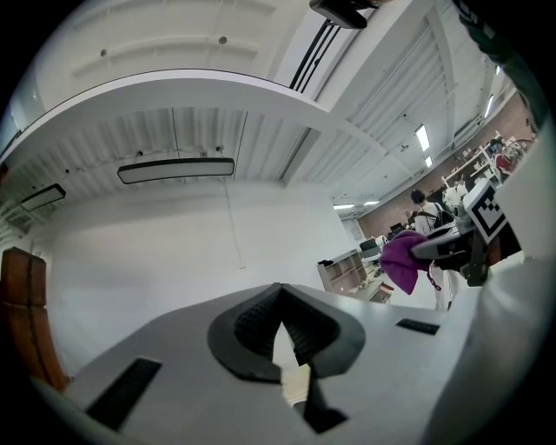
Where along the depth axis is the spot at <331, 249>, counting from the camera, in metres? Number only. 1.927
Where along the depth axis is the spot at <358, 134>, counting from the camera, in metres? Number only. 1.394
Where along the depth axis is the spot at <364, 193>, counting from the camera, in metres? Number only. 4.031
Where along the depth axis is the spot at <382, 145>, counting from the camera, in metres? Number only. 1.774
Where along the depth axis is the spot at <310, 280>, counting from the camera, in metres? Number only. 1.571
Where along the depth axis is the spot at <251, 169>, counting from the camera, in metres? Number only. 1.793
